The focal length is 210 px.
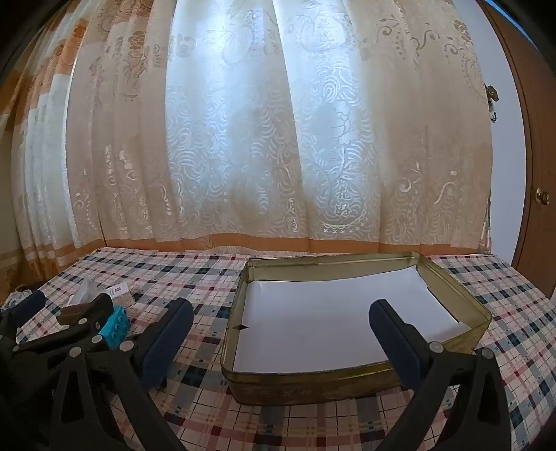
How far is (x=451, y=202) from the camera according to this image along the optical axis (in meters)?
0.345

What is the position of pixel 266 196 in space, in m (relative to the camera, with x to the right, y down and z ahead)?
(-0.026, -0.082, 0.403)

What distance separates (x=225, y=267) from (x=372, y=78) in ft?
1.516

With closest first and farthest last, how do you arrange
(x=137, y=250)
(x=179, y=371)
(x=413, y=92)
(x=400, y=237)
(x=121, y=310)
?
(x=179, y=371) < (x=121, y=310) < (x=413, y=92) < (x=400, y=237) < (x=137, y=250)

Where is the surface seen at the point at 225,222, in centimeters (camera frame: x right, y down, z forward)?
(-12.0, -3.6, 45.6)

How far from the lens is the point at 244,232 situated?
0.454 meters

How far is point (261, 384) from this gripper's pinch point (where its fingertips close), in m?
0.073

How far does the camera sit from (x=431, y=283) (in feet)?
0.898

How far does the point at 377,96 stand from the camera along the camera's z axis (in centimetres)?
29.9

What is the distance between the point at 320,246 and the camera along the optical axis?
43.6 centimetres

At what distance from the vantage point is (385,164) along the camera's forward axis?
1.169 ft

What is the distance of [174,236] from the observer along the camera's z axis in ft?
1.491

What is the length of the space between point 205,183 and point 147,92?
0.266 metres

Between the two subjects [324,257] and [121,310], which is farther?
[324,257]

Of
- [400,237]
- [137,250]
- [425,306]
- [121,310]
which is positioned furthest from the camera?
[137,250]

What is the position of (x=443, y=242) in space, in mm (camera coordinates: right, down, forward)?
(375, 7, 386)

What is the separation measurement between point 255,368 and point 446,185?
0.462 meters

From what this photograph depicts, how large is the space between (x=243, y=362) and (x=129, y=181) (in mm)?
489

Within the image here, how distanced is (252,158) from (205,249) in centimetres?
22.6

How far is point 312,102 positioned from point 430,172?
26.6 cm

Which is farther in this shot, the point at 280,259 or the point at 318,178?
the point at 318,178

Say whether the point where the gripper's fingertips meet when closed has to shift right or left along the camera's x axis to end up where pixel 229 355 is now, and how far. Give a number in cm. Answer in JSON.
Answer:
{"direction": "left", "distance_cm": 4.7}

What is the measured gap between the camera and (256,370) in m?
0.177

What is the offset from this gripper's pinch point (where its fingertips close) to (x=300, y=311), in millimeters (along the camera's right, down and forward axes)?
(24, 57, 136)

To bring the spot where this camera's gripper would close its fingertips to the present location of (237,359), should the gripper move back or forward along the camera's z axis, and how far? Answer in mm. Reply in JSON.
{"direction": "forward", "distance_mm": 60}

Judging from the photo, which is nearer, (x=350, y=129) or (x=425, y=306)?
(x=425, y=306)

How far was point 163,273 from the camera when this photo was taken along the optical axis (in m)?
0.370
